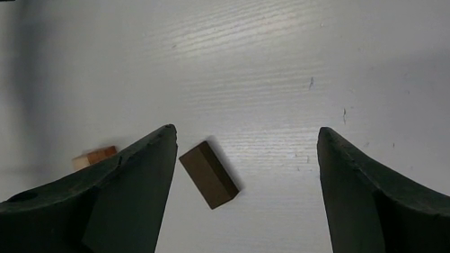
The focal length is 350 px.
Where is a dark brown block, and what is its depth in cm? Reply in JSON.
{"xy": [200, 161], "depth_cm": 33.0}
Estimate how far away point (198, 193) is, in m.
0.359
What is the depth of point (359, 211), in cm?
8.7
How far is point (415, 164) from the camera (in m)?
0.268
